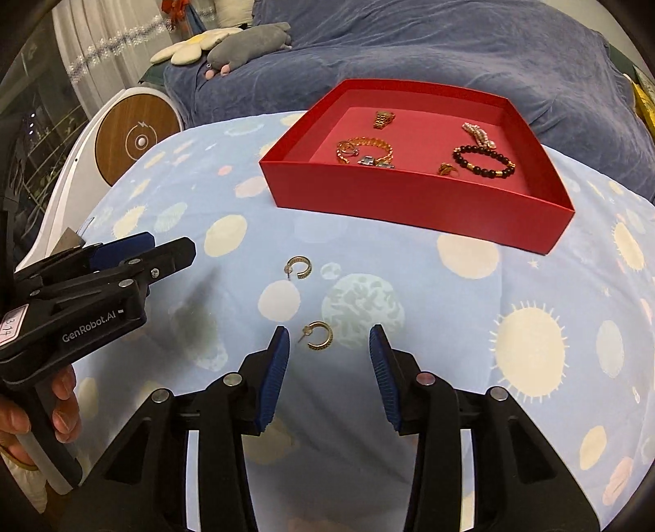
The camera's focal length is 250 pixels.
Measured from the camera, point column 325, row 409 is 12 centimetres away.
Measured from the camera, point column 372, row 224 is 19 centimetres away.
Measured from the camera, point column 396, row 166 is 23 centimetres away.
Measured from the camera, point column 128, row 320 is 8 centimetres away.
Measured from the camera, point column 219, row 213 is 23 centimetres away.
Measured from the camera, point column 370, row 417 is 12 centimetres away.
